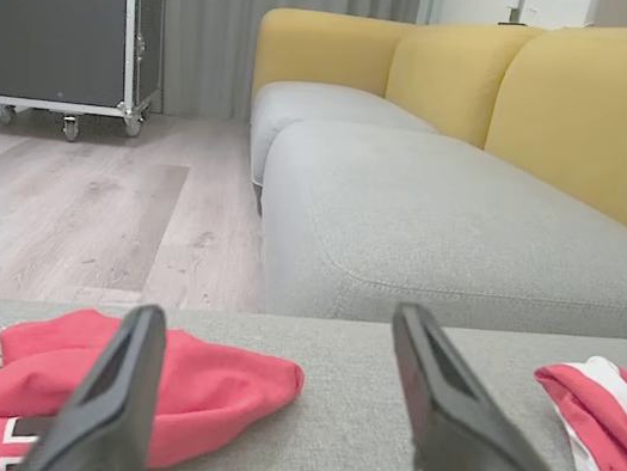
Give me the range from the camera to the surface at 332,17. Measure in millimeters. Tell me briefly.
The surface at 332,17 sits 2777mm from the camera.
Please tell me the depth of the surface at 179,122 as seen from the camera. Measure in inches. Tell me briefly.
In this image, the depth of the surface at 179,122 is roughly 125.8in.
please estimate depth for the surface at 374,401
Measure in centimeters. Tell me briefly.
Seen from the camera, the surface at 374,401 lies at a depth of 33.1cm.
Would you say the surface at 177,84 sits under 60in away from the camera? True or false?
false
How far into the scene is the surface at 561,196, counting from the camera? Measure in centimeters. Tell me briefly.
Along the camera's viewing axis, the surface at 561,196 is 110.8cm out.
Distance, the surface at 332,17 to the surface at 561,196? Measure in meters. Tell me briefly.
The surface at 332,17 and the surface at 561,196 are 1.946m apart.
